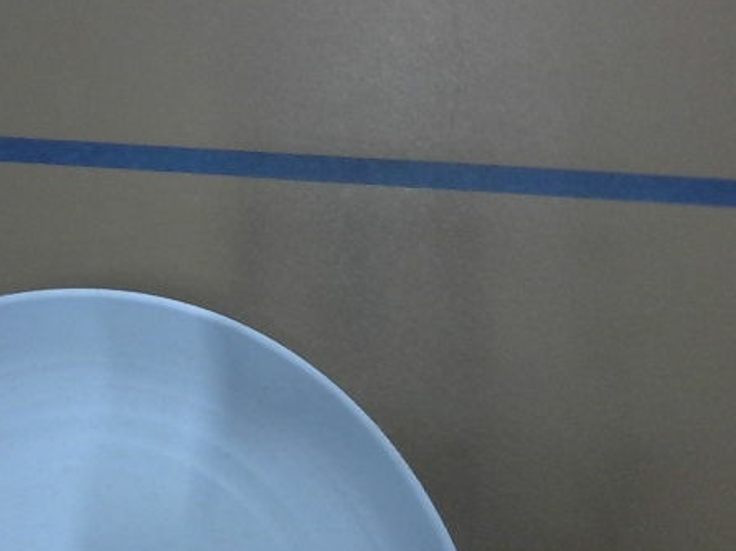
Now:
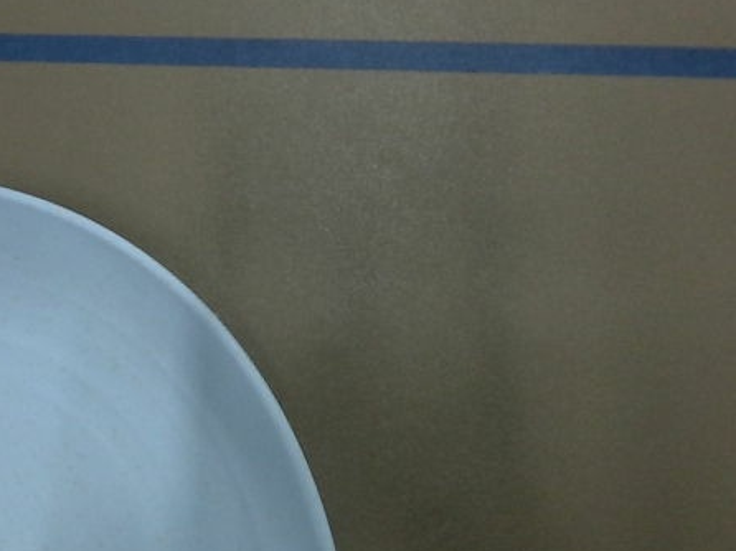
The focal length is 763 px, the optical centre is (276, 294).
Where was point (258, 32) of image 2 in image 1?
[383, 150]
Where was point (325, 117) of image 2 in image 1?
[446, 231]
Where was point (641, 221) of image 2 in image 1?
[729, 333]
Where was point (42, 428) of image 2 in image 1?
[209, 506]
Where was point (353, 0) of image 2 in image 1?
[468, 123]
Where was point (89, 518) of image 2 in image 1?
out of view
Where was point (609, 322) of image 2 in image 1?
[703, 424]
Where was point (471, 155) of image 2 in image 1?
[576, 269]
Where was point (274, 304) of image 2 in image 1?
[406, 399]
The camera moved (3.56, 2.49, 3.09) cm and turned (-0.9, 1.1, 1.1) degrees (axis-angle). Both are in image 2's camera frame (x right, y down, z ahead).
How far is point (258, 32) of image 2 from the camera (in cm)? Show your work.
In image 1: (383, 150)
Lens distortion: small
Without the rotation = (383, 150) rotated by (0.9, -1.1, -1.1) degrees = (366, 136)
Shift in x = 366 − 258 = 108 px
Pixels from centre = 366 − 276 = 90 px
Depth = (focal length × move right − pixels from centre × move ahead) ÷ shift = (763 × 3.56 − 90 × 3.09) ÷ 108 = (2716.28 − 278.1) ÷ 108 = 2438.18 ÷ 108 = 22.6 cm
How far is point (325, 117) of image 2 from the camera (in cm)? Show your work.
In image 1: (446, 231)
Lens distortion: small
Without the rotation = (446, 231) rotated by (0.9, -1.1, -1.1) degrees = (430, 216)
Shift in x = 430 − 325 = 105 px
Pixels from centre = 430 − 276 = 154 px
Depth = (focal length × move right − pixels from centre × move ahead) ÷ shift = (763 × 3.56 − 154 × 3.09) ÷ 105 = (2716.28 − 475.86) ÷ 105 = 2240.42 ÷ 105 = 21.3 cm
